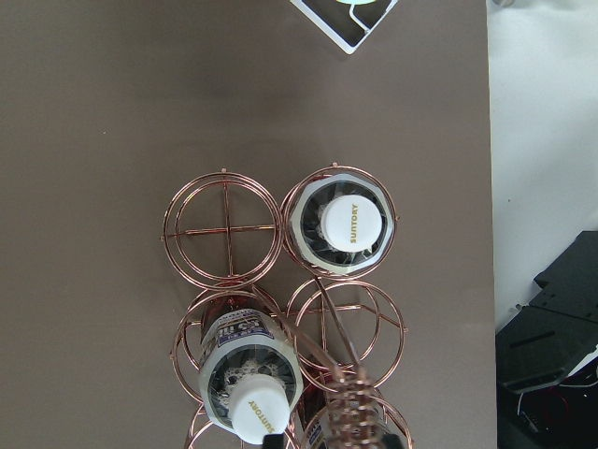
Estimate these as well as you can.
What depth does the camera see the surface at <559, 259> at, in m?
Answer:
Close to 0.580 m.
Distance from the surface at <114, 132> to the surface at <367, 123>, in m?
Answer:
~0.250 m
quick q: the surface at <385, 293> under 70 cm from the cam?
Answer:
Yes.
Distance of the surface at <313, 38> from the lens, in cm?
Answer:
44.3 cm, roughly.
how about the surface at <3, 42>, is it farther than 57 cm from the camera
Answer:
No.
